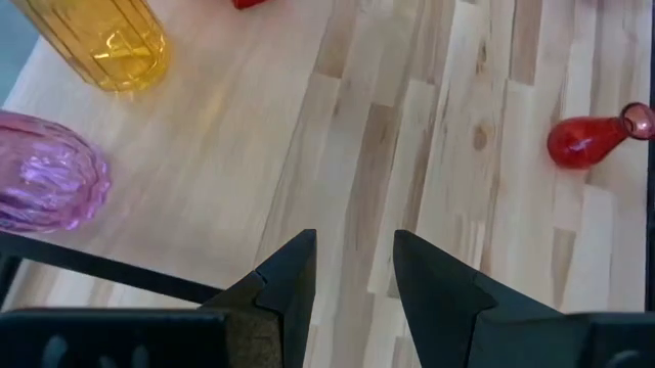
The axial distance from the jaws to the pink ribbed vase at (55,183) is 2.9 in.
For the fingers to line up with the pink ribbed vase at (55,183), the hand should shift 6.4 in to the left.
